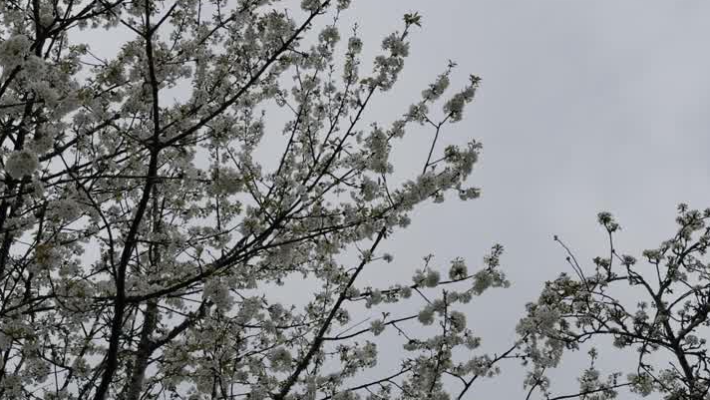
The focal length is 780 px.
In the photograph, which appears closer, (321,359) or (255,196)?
(255,196)

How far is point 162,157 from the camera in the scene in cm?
641

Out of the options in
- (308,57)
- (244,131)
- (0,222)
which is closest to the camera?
(0,222)

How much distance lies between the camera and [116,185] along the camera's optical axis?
6.71 m

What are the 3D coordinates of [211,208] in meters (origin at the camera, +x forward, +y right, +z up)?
(7.90, -1.46, -0.09)

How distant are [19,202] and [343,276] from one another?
291 cm

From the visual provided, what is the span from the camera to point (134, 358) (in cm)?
678

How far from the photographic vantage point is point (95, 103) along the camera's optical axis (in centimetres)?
571

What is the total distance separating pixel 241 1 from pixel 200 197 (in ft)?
7.84

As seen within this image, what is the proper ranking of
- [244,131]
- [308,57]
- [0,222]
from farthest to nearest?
[244,131], [308,57], [0,222]

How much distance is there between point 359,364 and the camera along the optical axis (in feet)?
24.4

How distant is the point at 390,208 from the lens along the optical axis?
644 cm

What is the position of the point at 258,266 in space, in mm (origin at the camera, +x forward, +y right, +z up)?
(6362, -787, -544)

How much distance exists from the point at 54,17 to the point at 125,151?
3.48 ft

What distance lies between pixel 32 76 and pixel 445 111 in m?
3.53

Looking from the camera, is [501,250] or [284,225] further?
[501,250]

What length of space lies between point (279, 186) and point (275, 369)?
157cm

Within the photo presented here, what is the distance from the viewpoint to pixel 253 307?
21.7ft

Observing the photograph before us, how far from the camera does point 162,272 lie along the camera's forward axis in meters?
6.26

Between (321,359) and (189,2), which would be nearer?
(189,2)

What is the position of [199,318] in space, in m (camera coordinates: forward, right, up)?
(6.51, -1.30, -0.99)

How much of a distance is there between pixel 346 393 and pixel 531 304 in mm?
1767

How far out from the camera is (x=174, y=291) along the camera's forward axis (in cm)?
586
